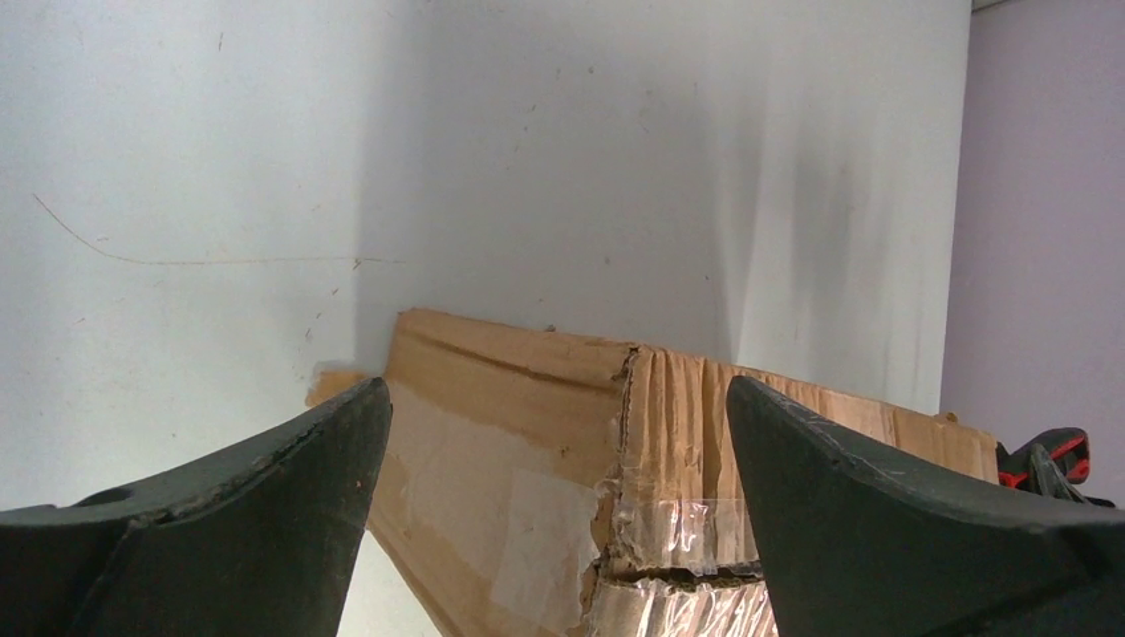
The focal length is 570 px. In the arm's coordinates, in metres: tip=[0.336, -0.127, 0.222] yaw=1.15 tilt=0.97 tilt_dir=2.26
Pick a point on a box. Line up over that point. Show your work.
Box: pixel (560, 523)
Going straight down, the gripper lands at: (358, 334)
Error right in the picture ≈ 0.022 m
Error up in the picture ≈ -0.052 m
Picture right, in the arm's axes = (cos(yaw), sin(yaw)) = (cos(1.15), sin(1.15)) = (0.408, 0.913)
Picture up, in the arm's axes = (-sin(yaw), cos(yaw)) = (-0.913, 0.408)
Move = error right * picture right + error up * picture up = 0.022 * (0.408, 0.913) + (-0.052) * (-0.913, 0.408) = (0.056, -0.001) m
New position = tip + move = (0.336, -0.127) + (0.056, -0.001) = (0.392, -0.128) m
Length of the move = sqrt(0.056^2 + (-0.001)^2) = 0.056 m
Lined up before the move (within 0.02 m)? 0.056 >= 0.02, so no
